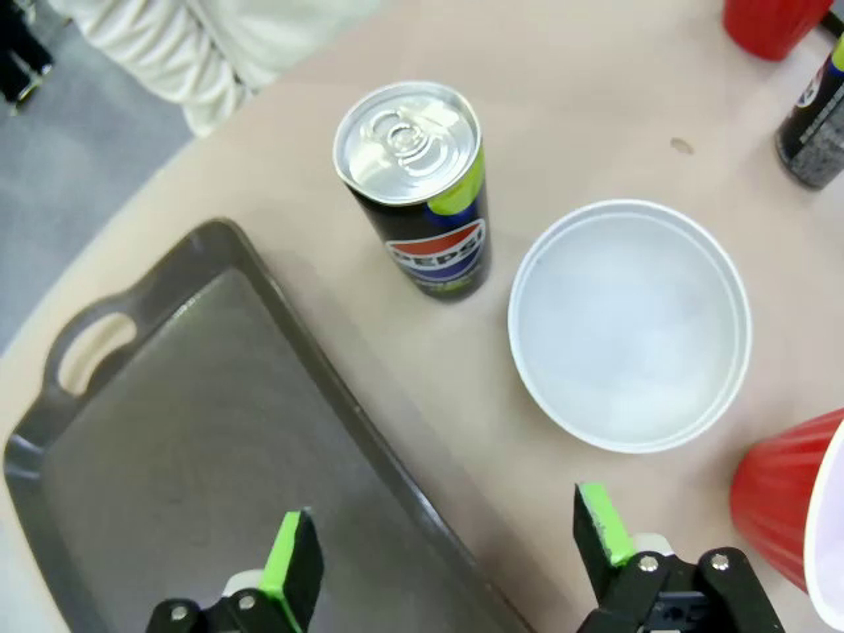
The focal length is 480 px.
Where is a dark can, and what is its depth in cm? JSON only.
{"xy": [409, 148], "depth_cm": 15.1}
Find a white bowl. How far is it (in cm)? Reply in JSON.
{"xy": [628, 317], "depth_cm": 23.7}
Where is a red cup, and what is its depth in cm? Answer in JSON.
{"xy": [766, 27], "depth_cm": 22.3}
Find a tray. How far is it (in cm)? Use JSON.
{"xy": [153, 482], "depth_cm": 25.9}
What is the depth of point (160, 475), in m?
0.258
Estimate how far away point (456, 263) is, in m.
0.203
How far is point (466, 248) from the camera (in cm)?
19.6
